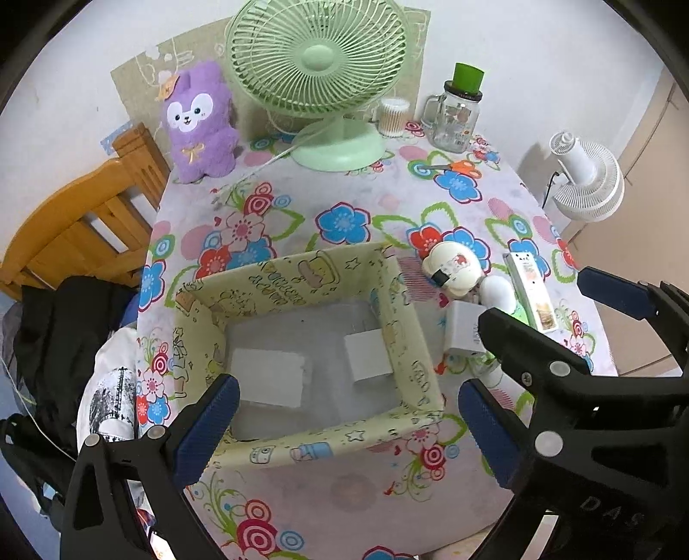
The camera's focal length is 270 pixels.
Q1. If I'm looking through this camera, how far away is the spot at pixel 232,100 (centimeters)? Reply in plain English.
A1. 36.0cm.

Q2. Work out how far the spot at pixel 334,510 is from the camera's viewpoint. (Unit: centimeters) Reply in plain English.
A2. Close to 21.0cm.

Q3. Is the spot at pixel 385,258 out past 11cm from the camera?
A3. yes

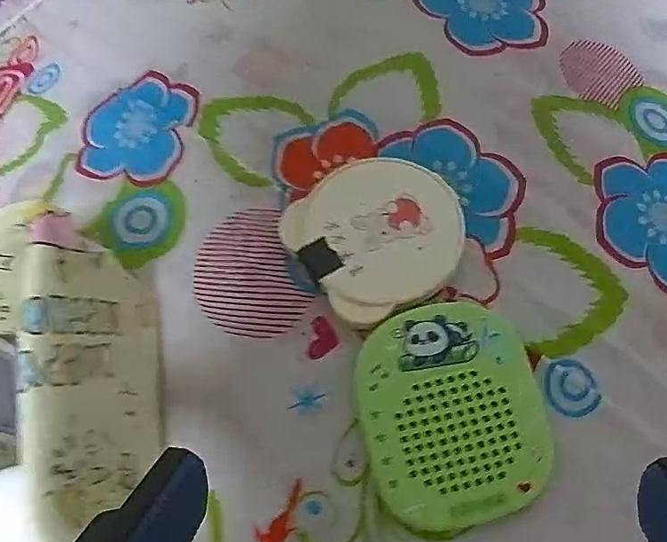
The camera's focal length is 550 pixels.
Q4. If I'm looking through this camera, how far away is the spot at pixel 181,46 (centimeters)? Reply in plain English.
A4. 31.3cm.

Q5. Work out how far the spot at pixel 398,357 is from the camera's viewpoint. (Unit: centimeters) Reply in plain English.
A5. Close to 21.7cm.

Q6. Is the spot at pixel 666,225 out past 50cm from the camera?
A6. no

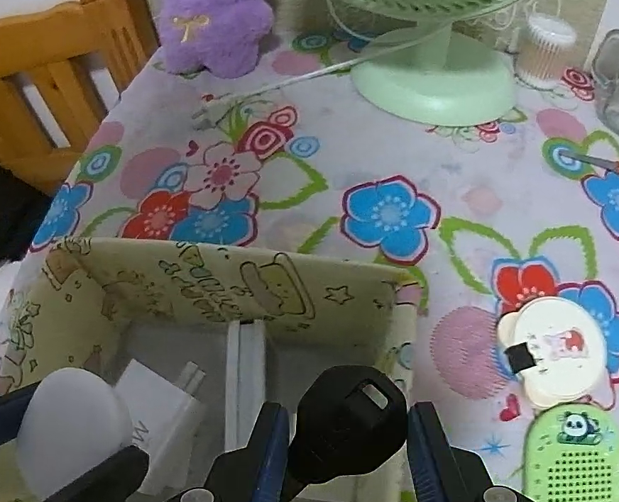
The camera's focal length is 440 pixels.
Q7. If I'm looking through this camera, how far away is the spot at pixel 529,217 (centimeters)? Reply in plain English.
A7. 31.8cm.

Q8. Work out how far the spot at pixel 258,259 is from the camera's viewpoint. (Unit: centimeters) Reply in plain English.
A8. Close to 20.0cm.

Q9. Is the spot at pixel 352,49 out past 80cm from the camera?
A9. no

